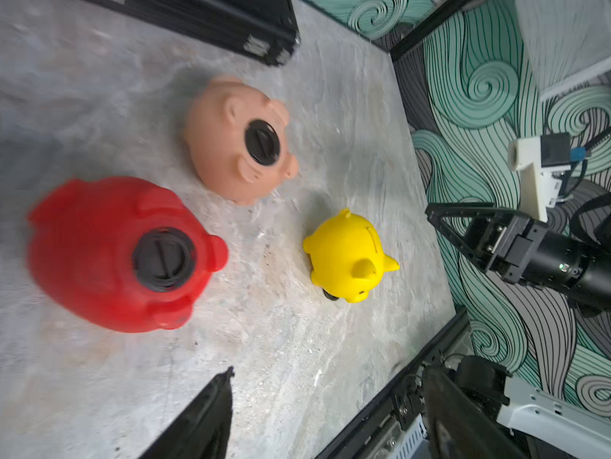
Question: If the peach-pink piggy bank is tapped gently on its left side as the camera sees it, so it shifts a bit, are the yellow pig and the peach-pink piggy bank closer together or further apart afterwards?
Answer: closer together

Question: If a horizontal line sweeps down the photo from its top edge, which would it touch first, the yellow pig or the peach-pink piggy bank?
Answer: the peach-pink piggy bank

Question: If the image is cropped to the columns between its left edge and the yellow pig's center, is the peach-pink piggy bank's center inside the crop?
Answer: yes

